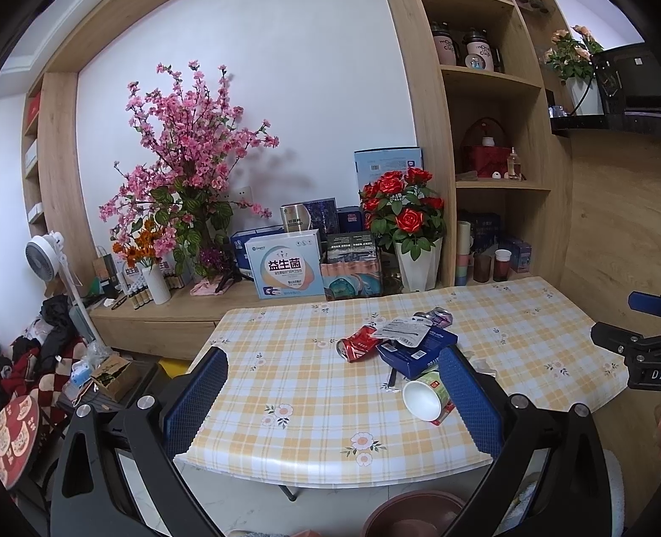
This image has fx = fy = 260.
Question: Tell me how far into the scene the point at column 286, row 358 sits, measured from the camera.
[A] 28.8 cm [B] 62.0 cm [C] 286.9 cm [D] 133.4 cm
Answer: [B]

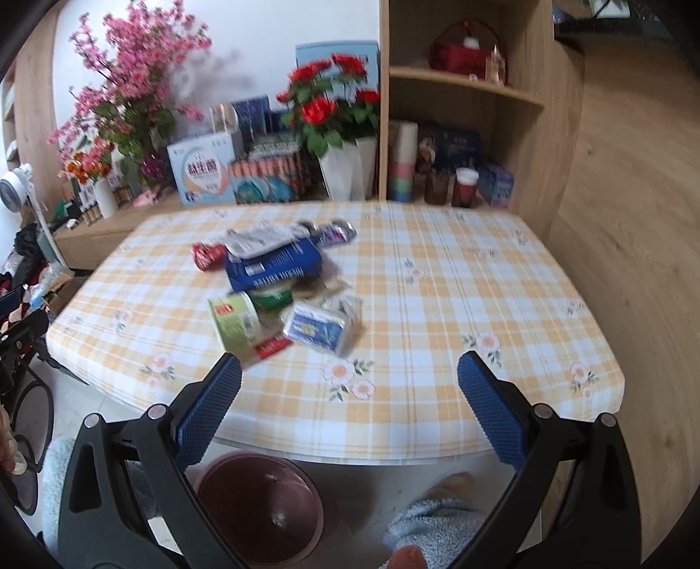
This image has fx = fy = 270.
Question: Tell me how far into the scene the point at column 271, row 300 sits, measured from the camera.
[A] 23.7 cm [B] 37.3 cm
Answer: [B]

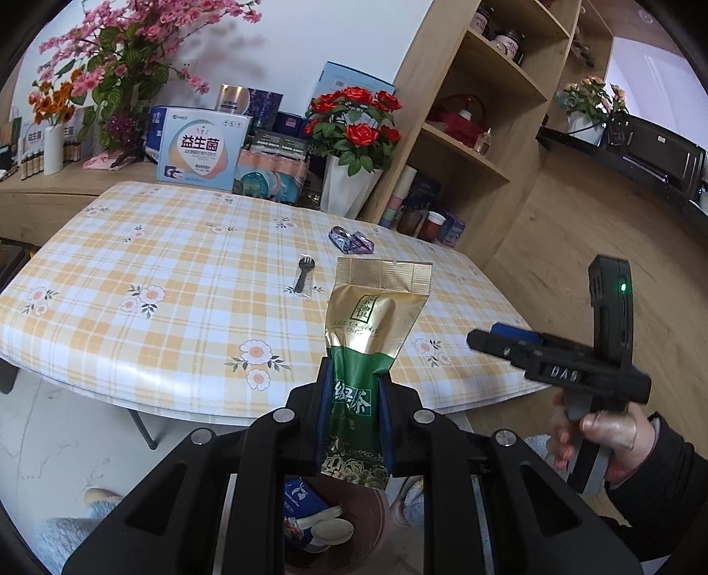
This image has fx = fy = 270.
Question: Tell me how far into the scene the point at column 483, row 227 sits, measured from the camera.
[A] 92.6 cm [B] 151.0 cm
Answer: [A]

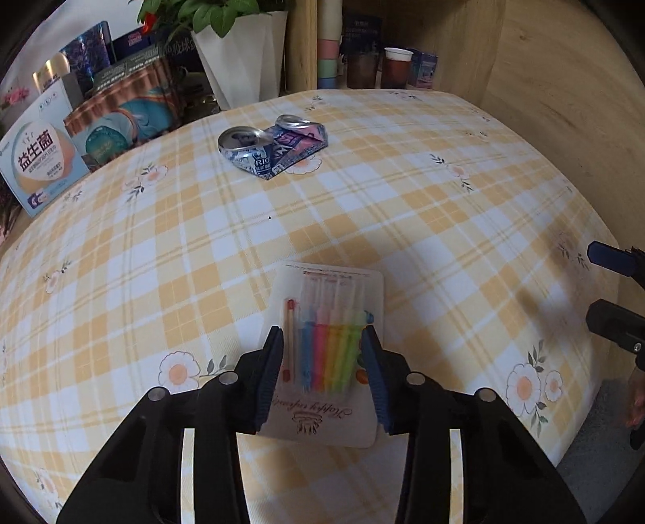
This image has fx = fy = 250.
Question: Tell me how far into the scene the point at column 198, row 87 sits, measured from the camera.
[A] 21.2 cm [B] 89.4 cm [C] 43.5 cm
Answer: [C]

